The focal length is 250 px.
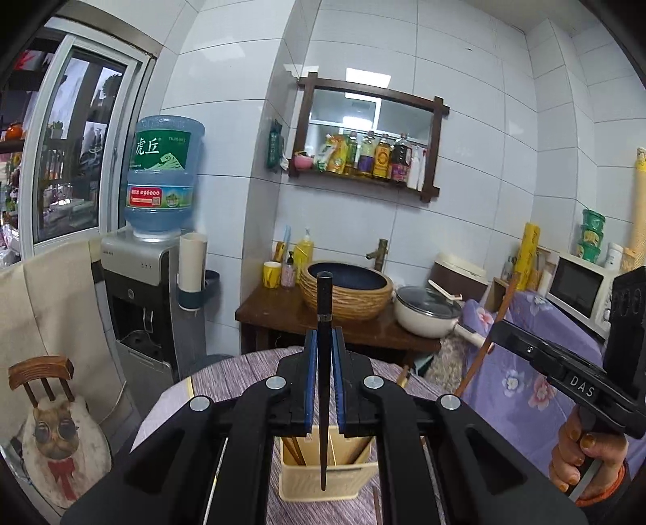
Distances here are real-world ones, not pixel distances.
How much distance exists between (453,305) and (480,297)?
26.0cm

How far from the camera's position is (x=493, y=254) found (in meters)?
1.185

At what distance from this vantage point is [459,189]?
1.110 m

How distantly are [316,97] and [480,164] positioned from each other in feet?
3.076

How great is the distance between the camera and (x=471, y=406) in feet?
2.316

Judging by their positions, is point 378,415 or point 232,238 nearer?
point 378,415

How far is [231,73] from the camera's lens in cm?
67.0

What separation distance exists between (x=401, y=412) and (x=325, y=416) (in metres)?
0.086

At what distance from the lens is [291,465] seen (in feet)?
0.843

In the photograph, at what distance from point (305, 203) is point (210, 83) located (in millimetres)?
738

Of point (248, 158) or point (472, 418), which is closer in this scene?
point (472, 418)

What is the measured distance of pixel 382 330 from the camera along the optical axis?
35.38 inches

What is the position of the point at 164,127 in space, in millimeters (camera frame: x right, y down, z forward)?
(-472, -426, 531)

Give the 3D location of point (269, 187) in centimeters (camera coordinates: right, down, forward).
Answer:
(-23.6, -36.5, 102.2)

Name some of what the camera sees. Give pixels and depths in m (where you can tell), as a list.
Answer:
- purple striped table (242, 375): 0.552 m
- woven basin (347, 291): 0.847 m
- lidded white pot (427, 311): 0.824 m
- water dispenser (141, 291)
- cat cushion (56, 435)
- black chopstick (324, 299): 0.107 m

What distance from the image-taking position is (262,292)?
107.0cm

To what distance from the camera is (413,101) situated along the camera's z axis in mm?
959

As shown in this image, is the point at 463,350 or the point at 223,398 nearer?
the point at 223,398
